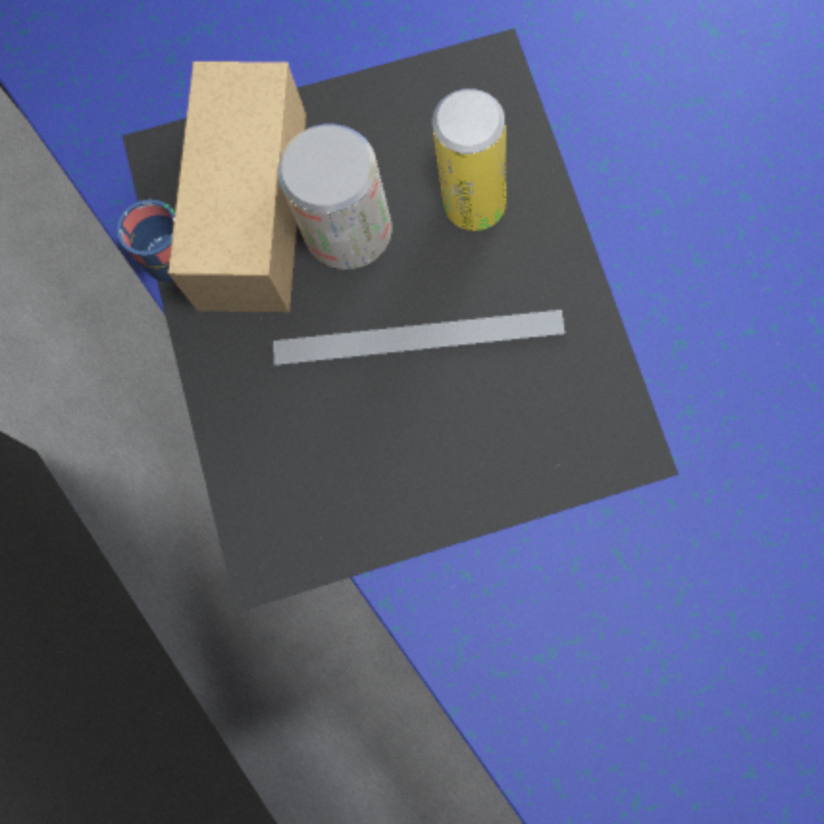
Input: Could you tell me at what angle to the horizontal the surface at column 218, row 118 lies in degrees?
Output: 0
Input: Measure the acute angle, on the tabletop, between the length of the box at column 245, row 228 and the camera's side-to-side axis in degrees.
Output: 87
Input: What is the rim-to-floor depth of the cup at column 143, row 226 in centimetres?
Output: 5.4
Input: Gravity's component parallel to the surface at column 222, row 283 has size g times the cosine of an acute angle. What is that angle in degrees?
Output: 1
